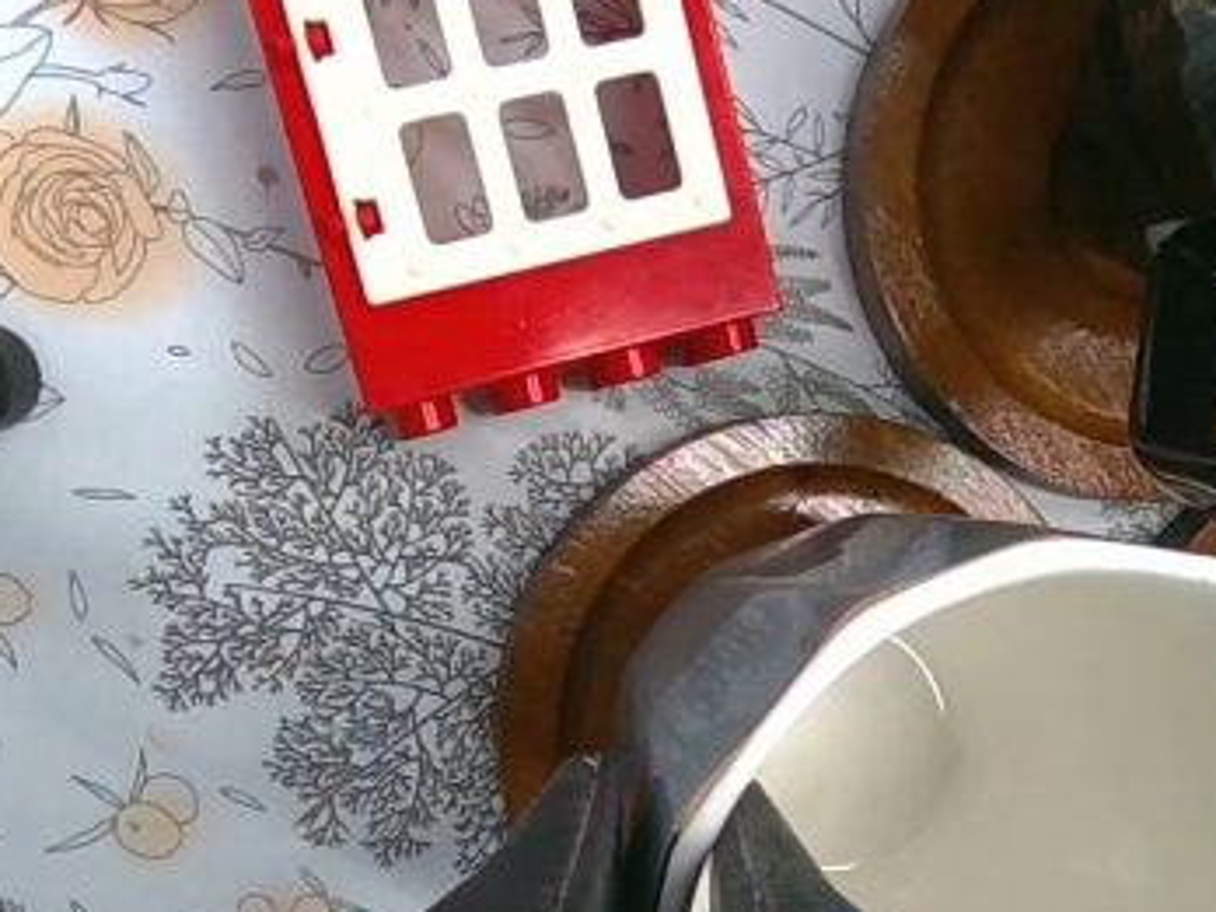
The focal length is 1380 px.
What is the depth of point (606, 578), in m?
0.23
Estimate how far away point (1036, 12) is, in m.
0.23
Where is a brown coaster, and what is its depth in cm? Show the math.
Location: (746, 487)
Opposite edges: (501, 682), (935, 440)
Apparent size = √((935 - 501)² + (682 - 440)²) = 497 px
Actual size ≈ 8.4 cm
Distance from the camera = focal length · actual size / apparent size = 1380 · 8.4 / 497 = 23.3 cm
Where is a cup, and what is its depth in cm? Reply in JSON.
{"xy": [1133, 784], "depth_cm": 17.2}
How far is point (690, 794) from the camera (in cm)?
12.4
